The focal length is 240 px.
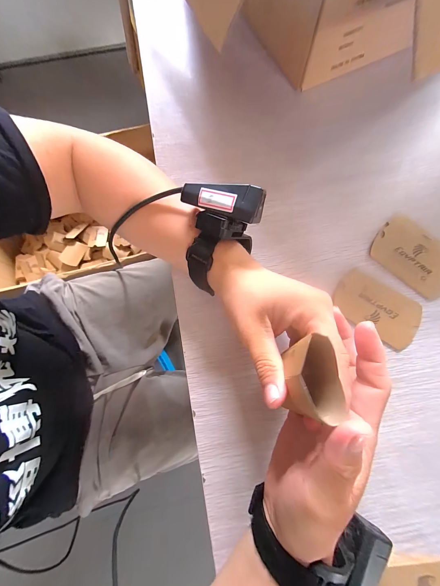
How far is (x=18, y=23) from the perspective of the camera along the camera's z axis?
123.2 centimetres

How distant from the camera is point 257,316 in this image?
0.18m

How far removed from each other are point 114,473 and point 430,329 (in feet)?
1.65

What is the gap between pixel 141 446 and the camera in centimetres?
40.1

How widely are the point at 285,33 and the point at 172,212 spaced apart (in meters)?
0.35

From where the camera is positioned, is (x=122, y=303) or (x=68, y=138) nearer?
(x=68, y=138)

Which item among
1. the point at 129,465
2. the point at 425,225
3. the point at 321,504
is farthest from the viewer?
the point at 129,465

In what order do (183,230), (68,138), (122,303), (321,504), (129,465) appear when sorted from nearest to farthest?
(321,504)
(183,230)
(68,138)
(129,465)
(122,303)

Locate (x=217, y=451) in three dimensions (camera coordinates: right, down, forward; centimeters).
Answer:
(-0.3, 16.6, 24.1)

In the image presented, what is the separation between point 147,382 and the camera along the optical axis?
0.47 metres

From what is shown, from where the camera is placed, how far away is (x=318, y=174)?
1.041ft

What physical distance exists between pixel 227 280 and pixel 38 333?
398 mm

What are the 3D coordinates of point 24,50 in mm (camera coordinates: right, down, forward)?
(-1037, -1282, 1337)

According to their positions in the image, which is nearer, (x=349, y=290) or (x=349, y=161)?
(x=349, y=290)

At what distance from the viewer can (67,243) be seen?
0.79 metres

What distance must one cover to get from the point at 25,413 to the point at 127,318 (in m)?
0.23

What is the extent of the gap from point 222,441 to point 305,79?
1.563 feet

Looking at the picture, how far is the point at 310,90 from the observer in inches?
13.77

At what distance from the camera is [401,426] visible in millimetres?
238

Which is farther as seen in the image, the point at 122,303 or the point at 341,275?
the point at 122,303

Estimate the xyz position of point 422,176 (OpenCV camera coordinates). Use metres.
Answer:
(0.263, -0.151, 0.310)

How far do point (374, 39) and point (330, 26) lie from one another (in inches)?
3.15

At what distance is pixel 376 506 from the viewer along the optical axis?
22.0 centimetres
